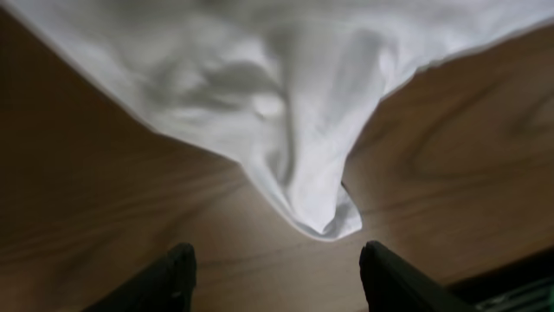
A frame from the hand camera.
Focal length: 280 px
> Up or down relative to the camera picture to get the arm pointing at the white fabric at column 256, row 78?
Up.
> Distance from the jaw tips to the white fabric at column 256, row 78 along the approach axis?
About 103 millimetres.
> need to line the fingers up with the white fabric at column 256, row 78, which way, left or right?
Left.
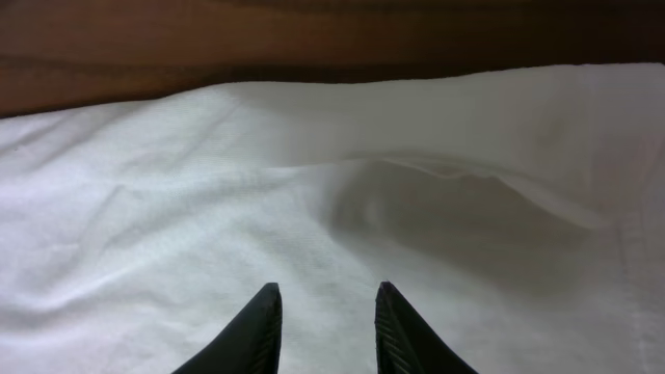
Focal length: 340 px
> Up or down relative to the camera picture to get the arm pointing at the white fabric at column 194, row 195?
Up.
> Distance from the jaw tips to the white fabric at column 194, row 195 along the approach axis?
About 50 millimetres.
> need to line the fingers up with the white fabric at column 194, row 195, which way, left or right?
Left.
